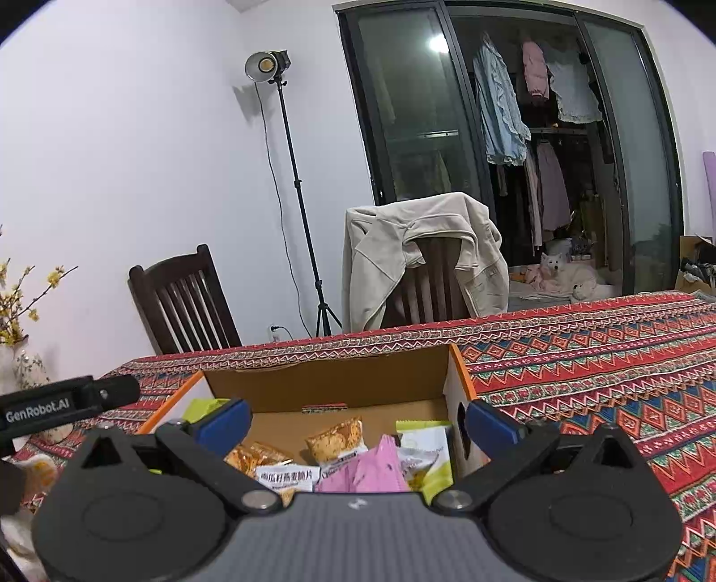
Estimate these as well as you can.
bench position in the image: can't see any bench
point (532, 212) distance from viewpoint: 2686 mm
